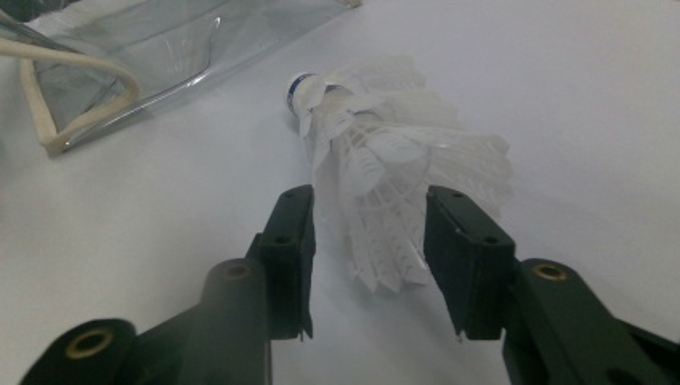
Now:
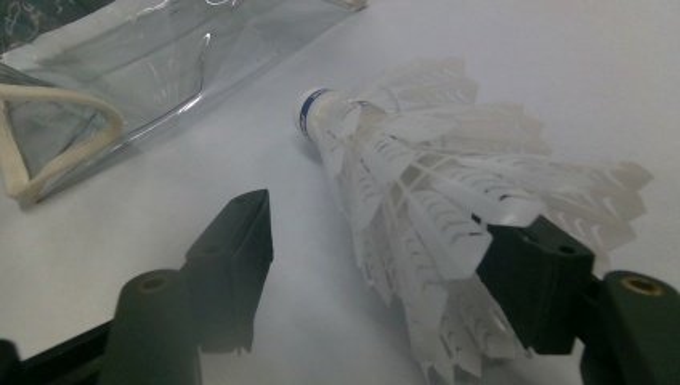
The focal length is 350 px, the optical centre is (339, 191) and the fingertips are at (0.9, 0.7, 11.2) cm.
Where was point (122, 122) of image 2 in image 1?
[139, 90]
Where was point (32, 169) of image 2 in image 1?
[59, 124]
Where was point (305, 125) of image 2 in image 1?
[291, 102]
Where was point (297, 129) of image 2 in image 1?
[285, 105]
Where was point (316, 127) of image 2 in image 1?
[300, 104]
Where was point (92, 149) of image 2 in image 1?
[111, 111]
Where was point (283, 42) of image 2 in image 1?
[284, 31]
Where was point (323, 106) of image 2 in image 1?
[306, 87]
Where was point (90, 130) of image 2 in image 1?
[110, 95]
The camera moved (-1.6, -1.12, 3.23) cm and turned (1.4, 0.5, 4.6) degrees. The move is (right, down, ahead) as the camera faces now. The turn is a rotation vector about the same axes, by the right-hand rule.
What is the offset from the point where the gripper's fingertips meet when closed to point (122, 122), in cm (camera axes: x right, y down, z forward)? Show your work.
In image 1: (139, 90)
Lens distortion: small
Corrected for the turn = (139, 90) rotated by (-1.4, -0.5, -4.6) degrees = (129, 115)
Disparity in x = 129 − 122 = 7 px, too small to triangulate
Depth ≈ 19.3 cm
Right of the camera ≈ -12.1 cm
Down from the camera ≈ -3.9 cm
Offset = (right, down, depth) − fingertips = (-12.1, -3.9, 19.3) − (0.9, 0.7, 11.2) = (-13.0, -4.6, 8.1) cm
Between the fingers? no
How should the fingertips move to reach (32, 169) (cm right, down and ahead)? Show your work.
In image 1: (59, 124)
Lens distortion: small
Corrected for the turn = (59, 124) rotated by (-1.4, -0.5, -4.6) degrees = (51, 155)
Disparity in x = 51 − 32 = 19 px
Pixels from centre = 51 − 339 = -288 px
Depth = (focal length × move right − pixels from centre × move ahead) ÷ disparity = (350 × (-1.6) − (-288) × 3.23) ÷ 19 = (-560 − (-930.24)) ÷ 19 = 370.24 ÷ 19 = 19.5 cm
Right of the camera ≈ -17.3 cm
Down from the camera ≈ -1.3 cm
Offset = (right, down, depth) − fingertips = (-17.3, -1.3, 19.5) − (0.9, 0.7, 11.2) = (-18.2, -2.0, 8.3) cm
Between the fingers? no
